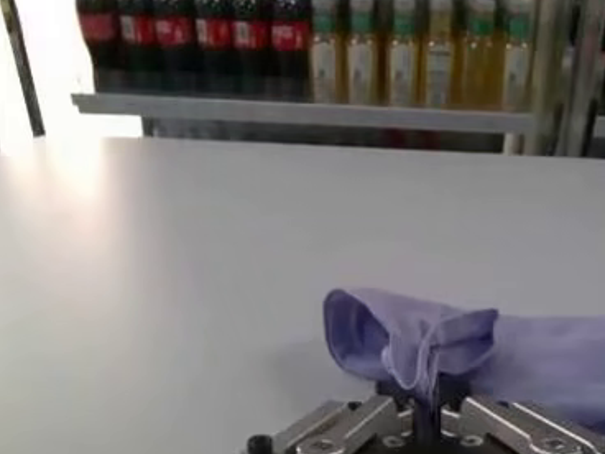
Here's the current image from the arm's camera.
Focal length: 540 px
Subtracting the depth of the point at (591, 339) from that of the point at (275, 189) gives twenty-one centimetres.
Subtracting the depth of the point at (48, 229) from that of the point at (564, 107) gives forty-nine centimetres.
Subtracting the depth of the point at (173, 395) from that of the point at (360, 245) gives twelve centimetres.
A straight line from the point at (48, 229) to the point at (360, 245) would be twenty-two centimetres long.
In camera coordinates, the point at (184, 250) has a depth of thirty-seven centimetres.
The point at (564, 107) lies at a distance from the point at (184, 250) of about seventy-eight centimetres.
